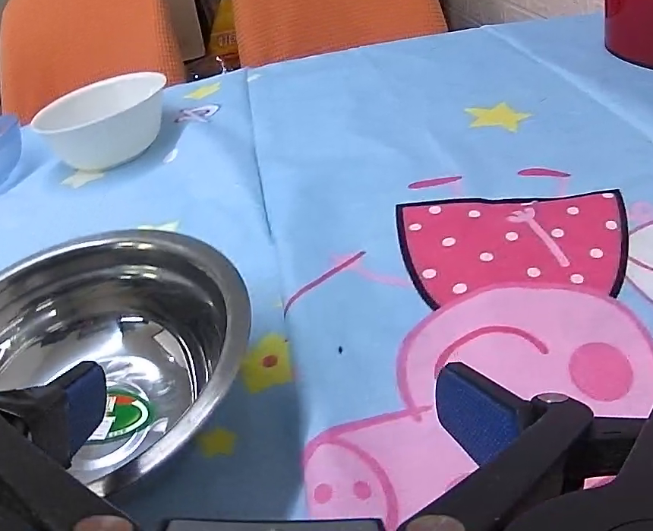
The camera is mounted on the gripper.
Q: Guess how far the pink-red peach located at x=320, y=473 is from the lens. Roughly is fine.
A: not in this picture
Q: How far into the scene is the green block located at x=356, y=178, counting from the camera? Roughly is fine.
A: not in frame
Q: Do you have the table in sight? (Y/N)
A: Y
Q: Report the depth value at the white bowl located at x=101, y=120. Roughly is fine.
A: about 0.36 meters
